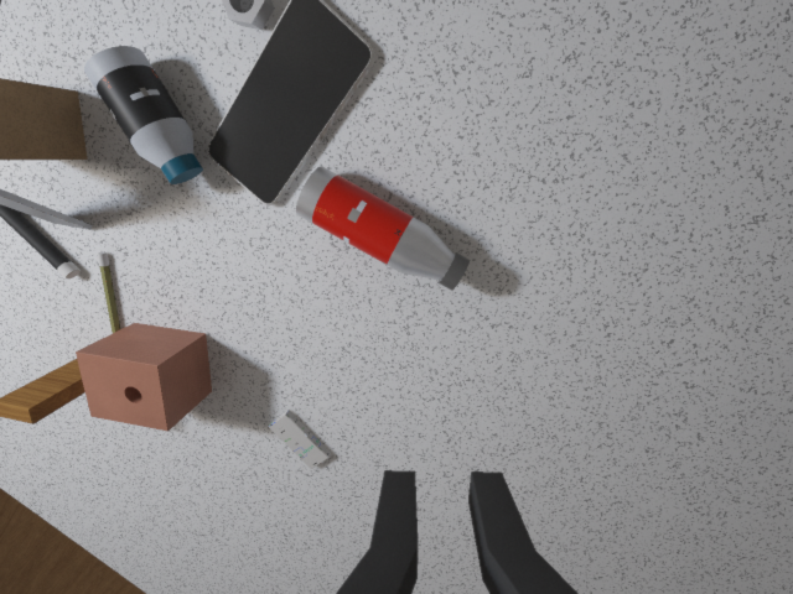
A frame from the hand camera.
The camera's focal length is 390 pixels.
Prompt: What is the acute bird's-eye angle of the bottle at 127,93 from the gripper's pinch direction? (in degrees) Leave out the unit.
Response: 61

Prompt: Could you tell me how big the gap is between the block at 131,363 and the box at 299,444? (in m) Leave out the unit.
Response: 0.077

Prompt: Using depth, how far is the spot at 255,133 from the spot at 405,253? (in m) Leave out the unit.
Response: 0.168

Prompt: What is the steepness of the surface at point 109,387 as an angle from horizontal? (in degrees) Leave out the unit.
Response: 0

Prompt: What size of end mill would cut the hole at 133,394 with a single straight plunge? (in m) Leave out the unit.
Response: 0.019

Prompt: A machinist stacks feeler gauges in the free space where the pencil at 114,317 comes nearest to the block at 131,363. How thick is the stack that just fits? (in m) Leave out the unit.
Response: 0.016

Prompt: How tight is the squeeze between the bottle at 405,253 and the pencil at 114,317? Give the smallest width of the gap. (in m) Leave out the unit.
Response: 0.231

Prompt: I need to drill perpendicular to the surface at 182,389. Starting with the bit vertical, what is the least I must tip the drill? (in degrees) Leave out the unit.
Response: 90

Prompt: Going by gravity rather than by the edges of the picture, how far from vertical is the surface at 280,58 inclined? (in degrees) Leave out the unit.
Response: 90

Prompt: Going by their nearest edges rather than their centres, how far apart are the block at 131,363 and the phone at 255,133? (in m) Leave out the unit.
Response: 0.165

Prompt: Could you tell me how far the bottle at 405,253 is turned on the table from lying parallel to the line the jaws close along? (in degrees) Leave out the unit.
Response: 27

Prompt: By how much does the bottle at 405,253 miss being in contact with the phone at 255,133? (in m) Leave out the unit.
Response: 0.019

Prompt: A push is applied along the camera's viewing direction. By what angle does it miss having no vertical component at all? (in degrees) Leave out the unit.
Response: 68

